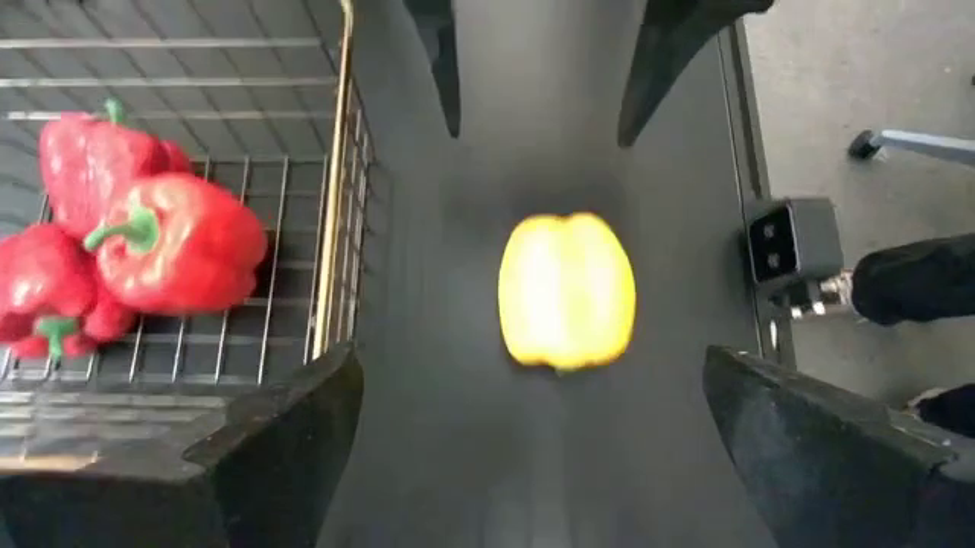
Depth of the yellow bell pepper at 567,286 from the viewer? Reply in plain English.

In this image, the depth of the yellow bell pepper at 567,286 is roughly 25.3 centimeters.

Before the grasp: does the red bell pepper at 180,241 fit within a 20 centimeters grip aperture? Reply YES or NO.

YES

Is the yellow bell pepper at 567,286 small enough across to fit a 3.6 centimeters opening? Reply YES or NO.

NO

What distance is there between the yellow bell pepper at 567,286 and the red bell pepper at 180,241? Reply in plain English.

A string stretched from the yellow bell pepper at 567,286 to the red bell pepper at 180,241 would measure 20.0 centimeters.

